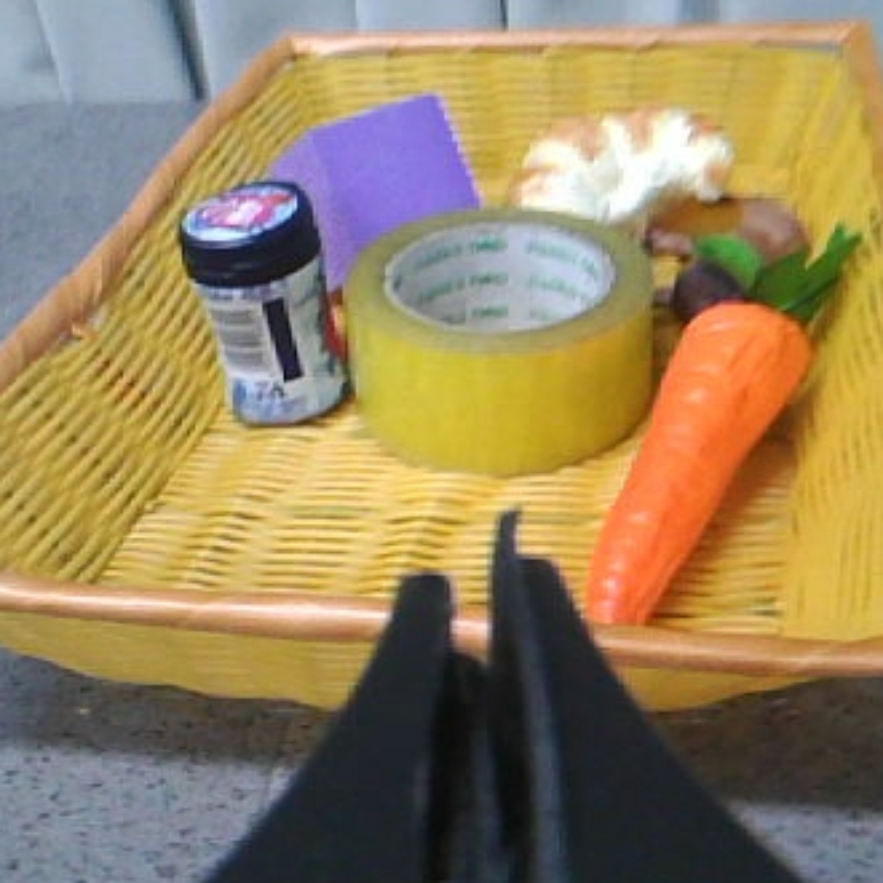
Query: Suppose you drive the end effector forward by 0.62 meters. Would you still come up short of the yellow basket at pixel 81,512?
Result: nope
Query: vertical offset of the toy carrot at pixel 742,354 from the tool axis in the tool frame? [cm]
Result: down: 8.8 centimeters
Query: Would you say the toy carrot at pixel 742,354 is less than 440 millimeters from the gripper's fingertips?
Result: yep
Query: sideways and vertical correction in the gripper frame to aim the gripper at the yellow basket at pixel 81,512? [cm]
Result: left: 12.5 centimeters, down: 13.8 centimeters
